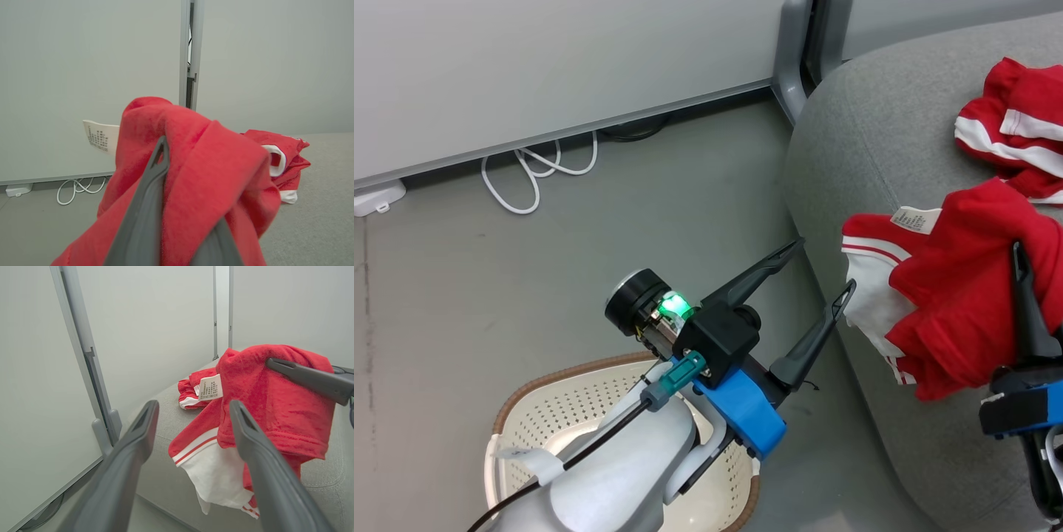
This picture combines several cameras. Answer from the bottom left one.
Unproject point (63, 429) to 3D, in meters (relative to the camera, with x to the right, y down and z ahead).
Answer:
(-0.376, 0.100, 0.665)

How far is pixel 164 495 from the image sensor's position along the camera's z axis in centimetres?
48.1

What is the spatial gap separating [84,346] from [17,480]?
0.453 metres

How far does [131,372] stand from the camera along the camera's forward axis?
85.6 cm

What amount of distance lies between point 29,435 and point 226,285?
133.2 cm

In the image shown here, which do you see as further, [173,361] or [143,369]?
[173,361]

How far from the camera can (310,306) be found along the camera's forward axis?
38.08 inches

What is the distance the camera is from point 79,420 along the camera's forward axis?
706mm

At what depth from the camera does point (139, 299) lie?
80.5cm

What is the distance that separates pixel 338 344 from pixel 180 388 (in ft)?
3.514

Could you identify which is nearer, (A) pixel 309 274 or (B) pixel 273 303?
(A) pixel 309 274

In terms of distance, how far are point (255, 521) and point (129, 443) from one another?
356mm

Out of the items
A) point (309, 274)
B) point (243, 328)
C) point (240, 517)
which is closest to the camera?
point (240, 517)

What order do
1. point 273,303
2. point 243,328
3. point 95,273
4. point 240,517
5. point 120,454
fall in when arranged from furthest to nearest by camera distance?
1. point 243,328
2. point 273,303
3. point 95,273
4. point 240,517
5. point 120,454

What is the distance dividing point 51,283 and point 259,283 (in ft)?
3.607

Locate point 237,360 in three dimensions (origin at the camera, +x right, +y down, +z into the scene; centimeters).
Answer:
(6.4, -4.0, 18.8)

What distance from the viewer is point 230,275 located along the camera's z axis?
1168 mm

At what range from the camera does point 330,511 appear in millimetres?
262

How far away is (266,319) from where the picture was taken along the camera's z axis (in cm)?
114.2

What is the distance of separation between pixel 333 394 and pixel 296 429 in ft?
0.146

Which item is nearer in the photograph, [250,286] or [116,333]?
[116,333]

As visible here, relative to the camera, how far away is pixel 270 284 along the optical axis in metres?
1.046

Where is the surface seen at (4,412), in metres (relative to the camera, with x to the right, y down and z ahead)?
(-0.452, 0.034, 0.524)
